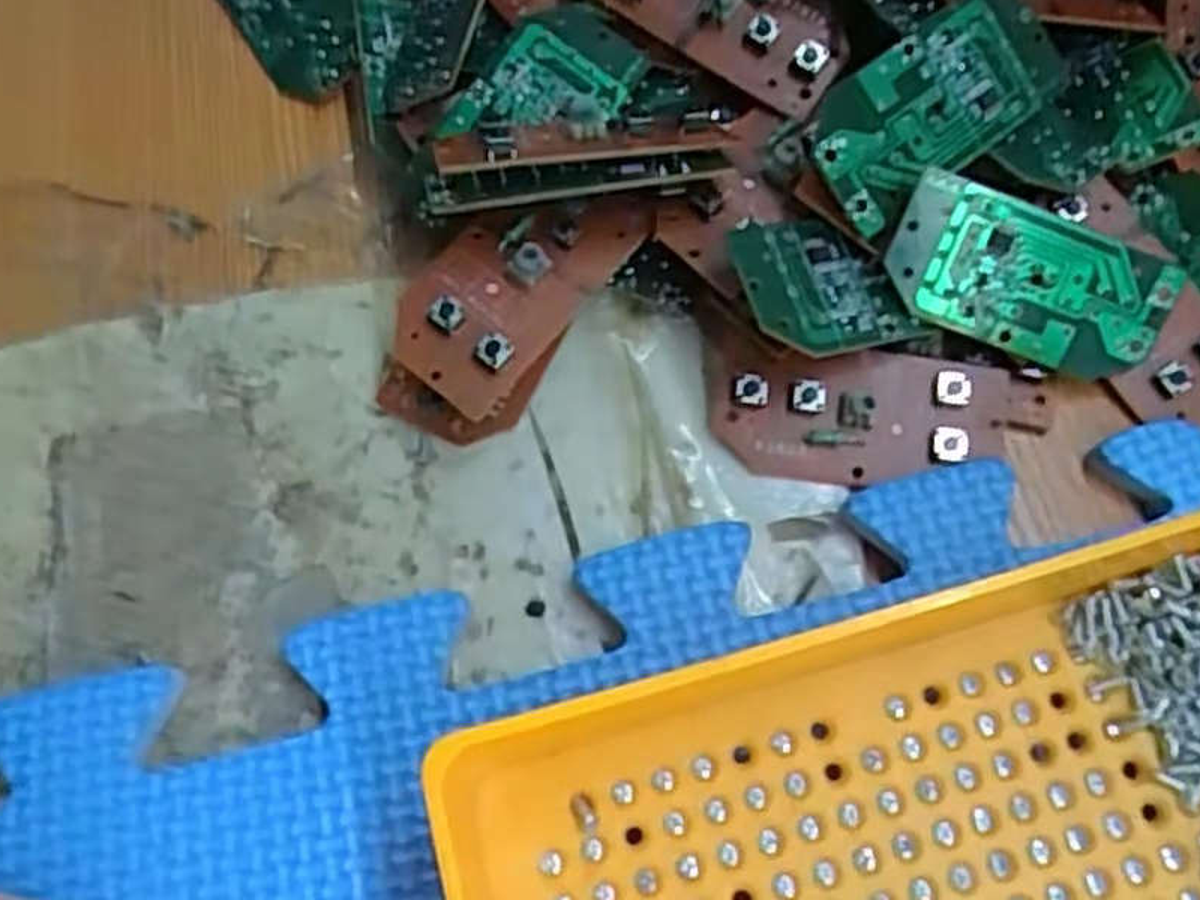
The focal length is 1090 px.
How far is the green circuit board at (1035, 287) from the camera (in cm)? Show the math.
Edge pixels: (895, 230), (1158, 336)
Physical size ≈ 5.9 cm
Size in the image = √((1158 - 895)² + (336 - 230)²) = 284 px
Depth = focal length × physical size / size in the image = 1090 × 5.9 / 284 = 22.6 cm
